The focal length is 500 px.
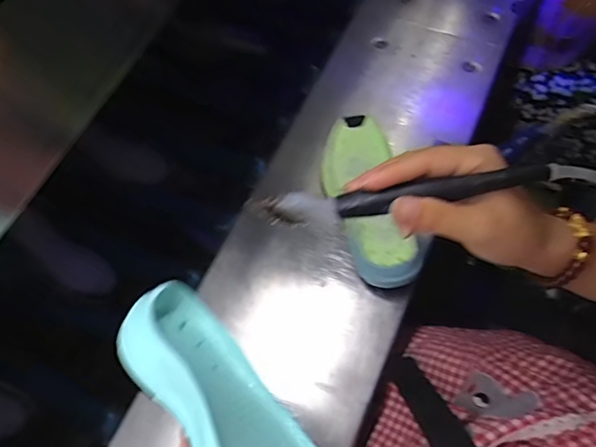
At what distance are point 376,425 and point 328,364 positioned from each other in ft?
0.32

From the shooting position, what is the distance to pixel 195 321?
1.162 ft

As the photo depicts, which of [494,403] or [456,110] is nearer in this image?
[494,403]

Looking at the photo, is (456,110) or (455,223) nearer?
(455,223)

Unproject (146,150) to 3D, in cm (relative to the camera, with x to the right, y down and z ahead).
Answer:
(-21.7, -10.5, 71.1)

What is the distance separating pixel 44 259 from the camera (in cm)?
64.7

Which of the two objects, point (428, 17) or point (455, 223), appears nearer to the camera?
point (455, 223)

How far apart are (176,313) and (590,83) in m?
0.81

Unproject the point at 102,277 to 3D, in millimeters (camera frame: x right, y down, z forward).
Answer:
(-262, 72, 667)

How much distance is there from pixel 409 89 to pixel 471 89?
0.333ft

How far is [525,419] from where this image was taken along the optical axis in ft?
1.31

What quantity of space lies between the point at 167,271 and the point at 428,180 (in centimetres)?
45.6

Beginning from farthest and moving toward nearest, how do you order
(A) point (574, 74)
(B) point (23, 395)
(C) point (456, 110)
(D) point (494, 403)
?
(A) point (574, 74), (C) point (456, 110), (B) point (23, 395), (D) point (494, 403)

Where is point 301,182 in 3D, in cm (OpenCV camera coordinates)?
(0.5, -5.8, 71.0)

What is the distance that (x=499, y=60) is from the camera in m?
0.77

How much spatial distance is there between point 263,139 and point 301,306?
288 millimetres

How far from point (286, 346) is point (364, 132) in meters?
0.29

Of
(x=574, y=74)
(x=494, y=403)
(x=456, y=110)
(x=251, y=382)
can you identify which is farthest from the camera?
(x=574, y=74)

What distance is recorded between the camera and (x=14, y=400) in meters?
0.60

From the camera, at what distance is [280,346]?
22.58 inches

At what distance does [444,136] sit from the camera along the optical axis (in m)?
0.69

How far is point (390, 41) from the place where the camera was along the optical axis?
2.529ft

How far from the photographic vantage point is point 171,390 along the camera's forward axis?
298 mm
